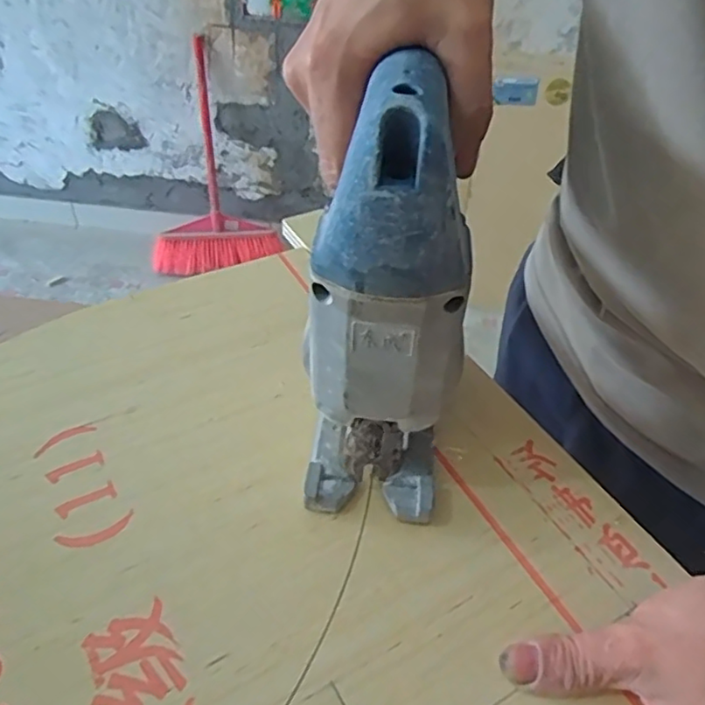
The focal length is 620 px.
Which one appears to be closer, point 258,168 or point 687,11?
point 687,11

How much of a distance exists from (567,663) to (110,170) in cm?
171.9

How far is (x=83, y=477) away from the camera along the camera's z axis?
0.337 metres

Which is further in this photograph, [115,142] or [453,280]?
[115,142]

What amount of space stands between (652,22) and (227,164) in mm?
1537

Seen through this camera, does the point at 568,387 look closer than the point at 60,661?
No

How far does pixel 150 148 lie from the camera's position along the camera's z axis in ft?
5.331

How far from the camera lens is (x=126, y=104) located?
5.106 ft

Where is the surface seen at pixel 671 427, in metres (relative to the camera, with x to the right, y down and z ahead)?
(0.201, 0.047, 0.391)

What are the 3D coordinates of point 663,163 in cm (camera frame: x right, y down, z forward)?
(12.4, -7.5, 24.7)

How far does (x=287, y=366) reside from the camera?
40.2cm

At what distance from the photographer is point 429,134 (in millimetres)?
203

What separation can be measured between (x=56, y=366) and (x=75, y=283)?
1374 millimetres

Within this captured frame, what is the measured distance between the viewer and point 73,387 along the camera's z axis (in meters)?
0.379

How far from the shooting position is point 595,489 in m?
0.347

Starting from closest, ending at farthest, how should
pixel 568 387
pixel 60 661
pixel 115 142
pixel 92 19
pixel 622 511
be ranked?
pixel 60 661, pixel 622 511, pixel 568 387, pixel 92 19, pixel 115 142

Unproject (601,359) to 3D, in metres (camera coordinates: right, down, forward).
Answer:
(0.170, 0.005, 0.424)

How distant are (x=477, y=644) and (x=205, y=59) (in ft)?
4.872

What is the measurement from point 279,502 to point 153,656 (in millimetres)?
93

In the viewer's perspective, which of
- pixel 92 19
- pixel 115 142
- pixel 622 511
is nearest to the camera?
pixel 622 511

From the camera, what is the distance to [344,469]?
337 mm

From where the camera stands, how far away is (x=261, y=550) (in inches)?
12.26

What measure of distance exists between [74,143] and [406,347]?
165.4 centimetres
